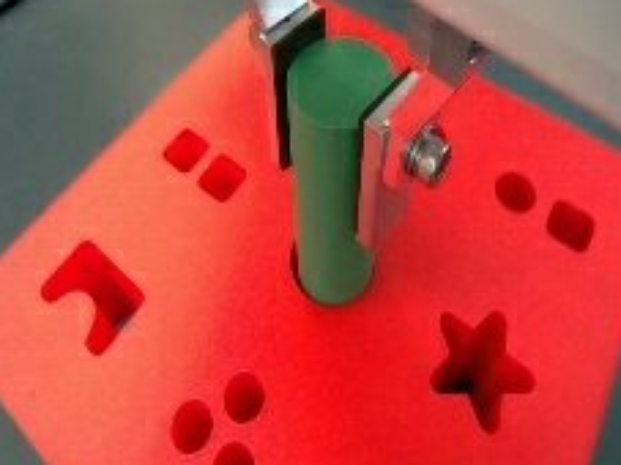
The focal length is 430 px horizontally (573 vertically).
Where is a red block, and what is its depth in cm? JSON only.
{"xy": [228, 436], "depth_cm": 15.1}
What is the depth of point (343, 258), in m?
0.15
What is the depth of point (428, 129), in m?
0.11
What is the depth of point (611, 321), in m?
0.16
